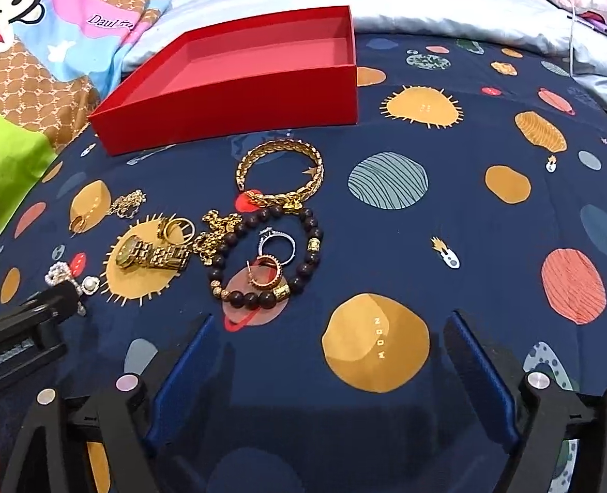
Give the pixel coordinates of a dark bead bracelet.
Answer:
(264, 258)

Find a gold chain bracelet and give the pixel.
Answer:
(279,175)

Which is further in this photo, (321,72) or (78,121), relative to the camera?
(78,121)

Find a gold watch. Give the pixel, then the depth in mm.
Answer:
[150,254], 177 mm

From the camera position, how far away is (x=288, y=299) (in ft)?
0.50

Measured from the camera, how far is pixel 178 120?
23.0 centimetres

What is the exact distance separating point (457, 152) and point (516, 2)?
68.3 centimetres

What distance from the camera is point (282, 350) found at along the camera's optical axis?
0.454 ft

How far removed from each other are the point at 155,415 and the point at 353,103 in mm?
217

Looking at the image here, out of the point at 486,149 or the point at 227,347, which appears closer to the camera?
the point at 227,347

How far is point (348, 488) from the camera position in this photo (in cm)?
9.8

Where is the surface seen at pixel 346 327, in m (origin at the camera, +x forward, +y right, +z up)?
(0.140, 0.019, -0.036)

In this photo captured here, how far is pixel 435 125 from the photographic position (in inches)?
8.50

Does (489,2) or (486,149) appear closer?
(486,149)

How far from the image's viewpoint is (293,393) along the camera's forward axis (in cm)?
12.6

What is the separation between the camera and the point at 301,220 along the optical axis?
0.595ft

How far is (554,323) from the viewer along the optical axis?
118mm

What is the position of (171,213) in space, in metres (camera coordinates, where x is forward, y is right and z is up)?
(0.203, -0.089, 0.021)

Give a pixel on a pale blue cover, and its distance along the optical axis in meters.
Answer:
[383, 3], 0.371 meters

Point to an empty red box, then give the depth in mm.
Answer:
[239,86], 204 mm

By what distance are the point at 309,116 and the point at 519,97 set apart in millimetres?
213

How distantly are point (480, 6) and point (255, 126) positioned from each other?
1.628ft
